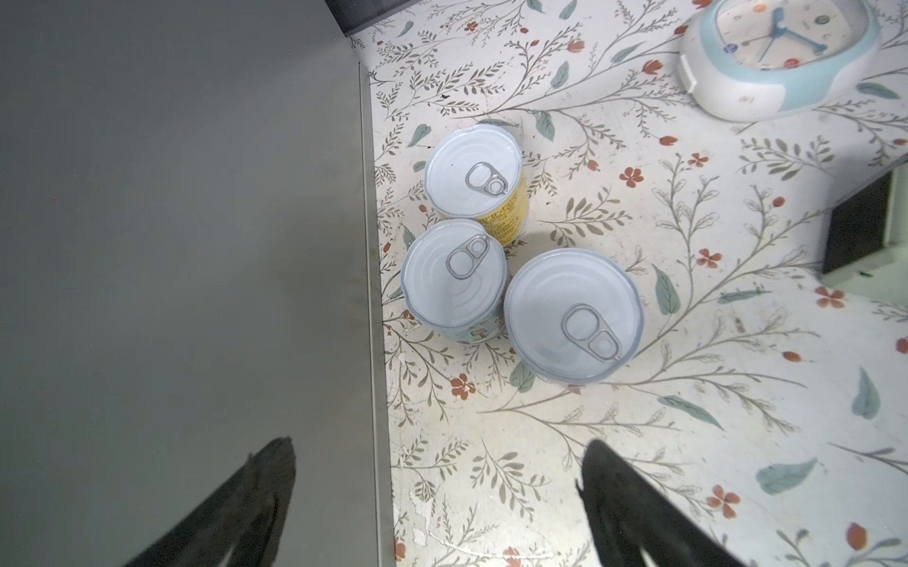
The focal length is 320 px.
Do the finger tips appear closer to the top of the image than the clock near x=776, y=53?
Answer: no
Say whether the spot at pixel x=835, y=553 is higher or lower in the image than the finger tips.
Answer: lower
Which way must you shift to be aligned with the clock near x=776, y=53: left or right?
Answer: right
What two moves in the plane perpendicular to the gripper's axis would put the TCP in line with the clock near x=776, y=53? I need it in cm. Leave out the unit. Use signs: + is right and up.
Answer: (23.8, 11.7)
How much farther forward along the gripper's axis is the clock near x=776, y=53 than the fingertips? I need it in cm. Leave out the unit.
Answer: 19.7
